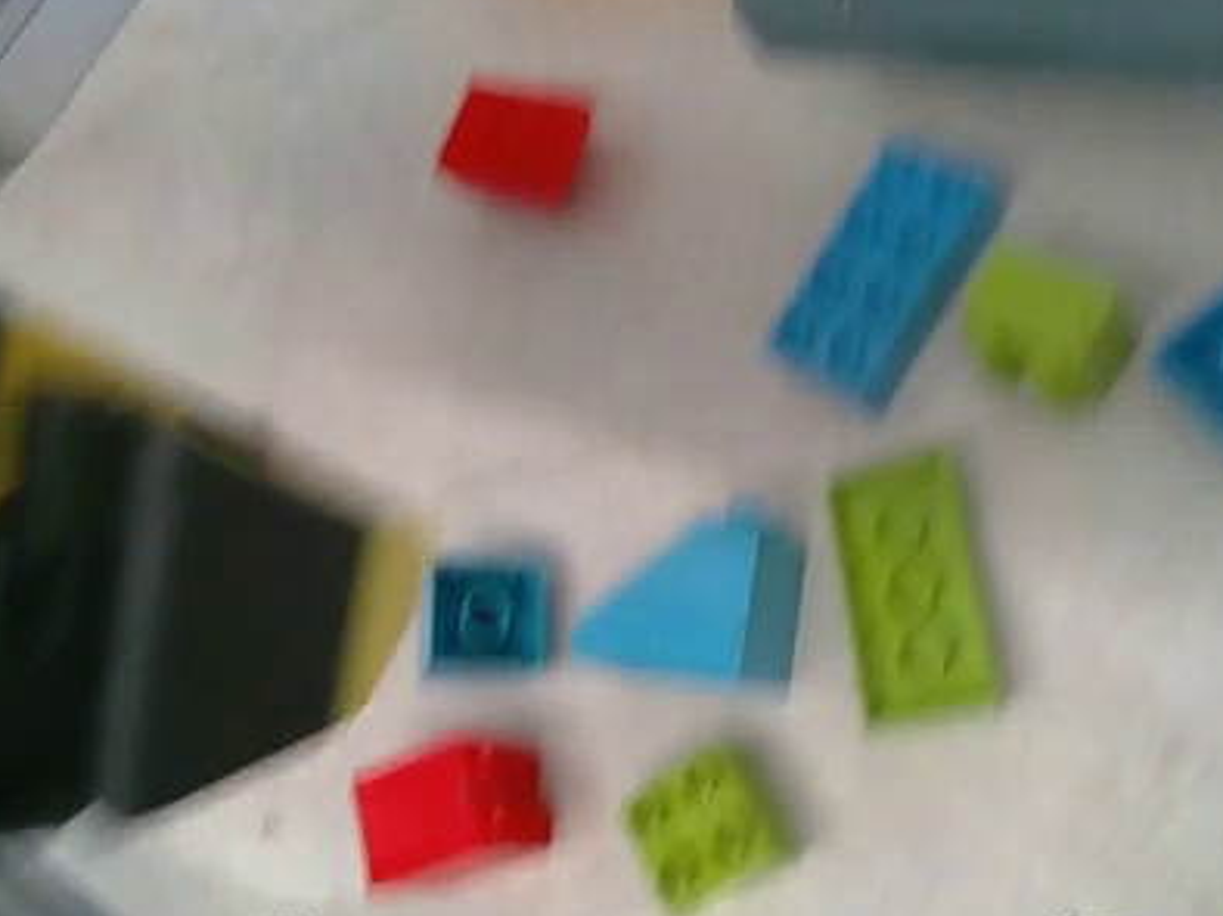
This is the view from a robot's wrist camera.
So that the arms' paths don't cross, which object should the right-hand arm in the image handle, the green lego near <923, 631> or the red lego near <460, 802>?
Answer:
the green lego
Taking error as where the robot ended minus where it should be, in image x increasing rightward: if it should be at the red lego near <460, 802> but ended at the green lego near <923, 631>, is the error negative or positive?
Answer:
positive
